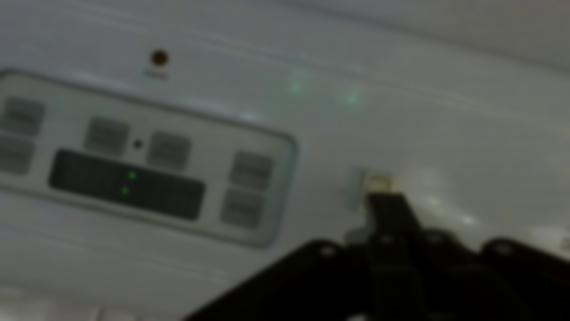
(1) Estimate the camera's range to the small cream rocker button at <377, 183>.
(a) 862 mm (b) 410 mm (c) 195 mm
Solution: c
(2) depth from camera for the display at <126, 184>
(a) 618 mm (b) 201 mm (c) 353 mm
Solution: b
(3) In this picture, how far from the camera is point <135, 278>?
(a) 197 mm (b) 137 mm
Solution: a
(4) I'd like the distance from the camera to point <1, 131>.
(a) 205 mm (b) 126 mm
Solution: a
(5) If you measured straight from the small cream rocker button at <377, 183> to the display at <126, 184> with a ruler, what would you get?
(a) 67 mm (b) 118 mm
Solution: b
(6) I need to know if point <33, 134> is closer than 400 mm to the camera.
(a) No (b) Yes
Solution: b
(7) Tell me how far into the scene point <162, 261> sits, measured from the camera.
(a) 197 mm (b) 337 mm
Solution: a
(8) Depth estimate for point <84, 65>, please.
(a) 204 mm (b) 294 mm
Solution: a
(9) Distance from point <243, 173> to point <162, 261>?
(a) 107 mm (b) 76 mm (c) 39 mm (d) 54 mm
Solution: d
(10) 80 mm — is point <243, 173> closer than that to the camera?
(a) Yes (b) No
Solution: b
